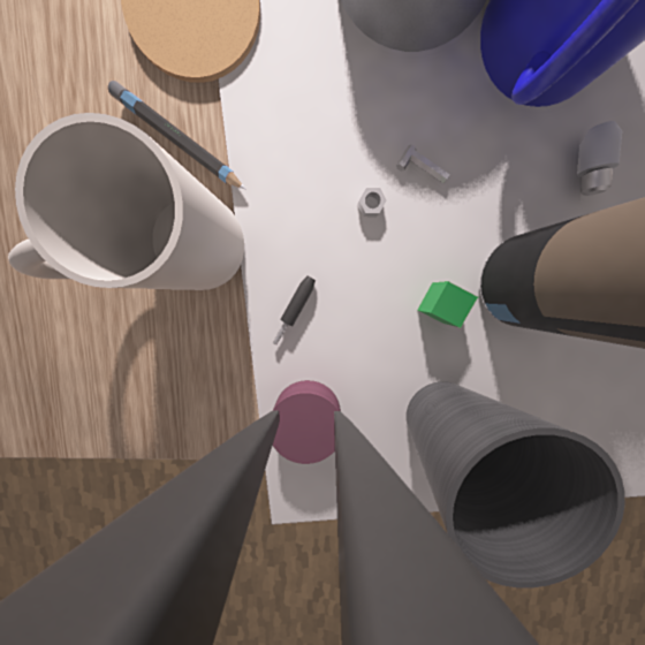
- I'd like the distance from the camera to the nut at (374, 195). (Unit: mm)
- Approx. 163 mm
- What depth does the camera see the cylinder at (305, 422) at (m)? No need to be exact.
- Approx. 0.16 m
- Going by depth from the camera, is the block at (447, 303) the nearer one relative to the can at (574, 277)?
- Nope
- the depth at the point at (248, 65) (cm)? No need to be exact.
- Approx. 16 cm
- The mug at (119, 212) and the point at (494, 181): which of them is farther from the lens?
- The point at (494, 181)
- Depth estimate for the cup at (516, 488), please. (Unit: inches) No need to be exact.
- Approx. 6 in
